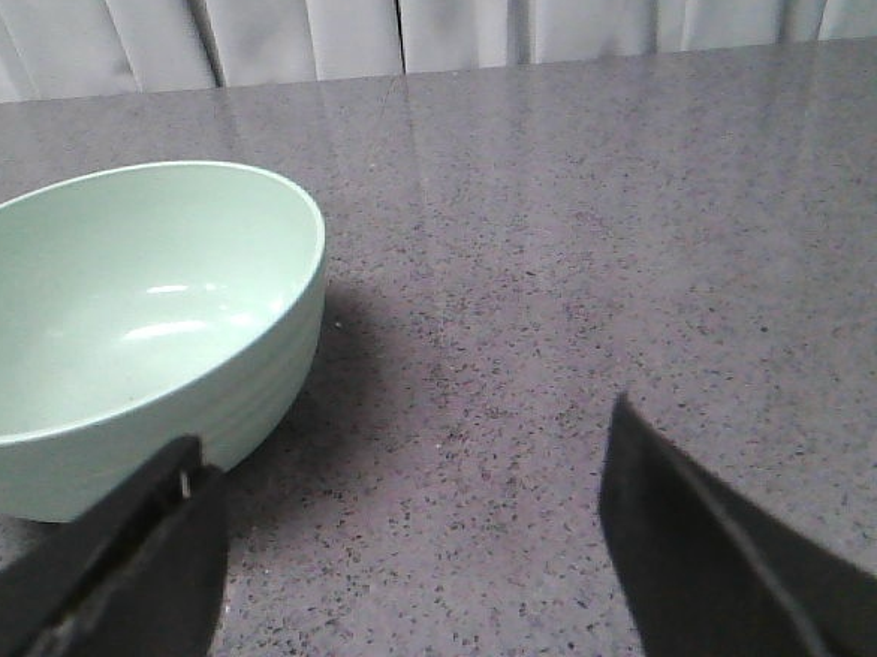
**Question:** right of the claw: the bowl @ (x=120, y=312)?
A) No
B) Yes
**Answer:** A

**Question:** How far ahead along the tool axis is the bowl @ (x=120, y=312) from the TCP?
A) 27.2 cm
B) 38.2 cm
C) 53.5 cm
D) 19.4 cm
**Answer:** A

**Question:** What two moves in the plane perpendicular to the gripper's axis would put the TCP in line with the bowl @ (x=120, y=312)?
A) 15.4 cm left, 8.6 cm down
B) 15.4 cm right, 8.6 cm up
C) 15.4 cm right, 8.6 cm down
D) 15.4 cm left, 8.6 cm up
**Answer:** A

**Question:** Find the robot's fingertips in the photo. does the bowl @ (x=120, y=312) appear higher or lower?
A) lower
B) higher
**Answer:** B

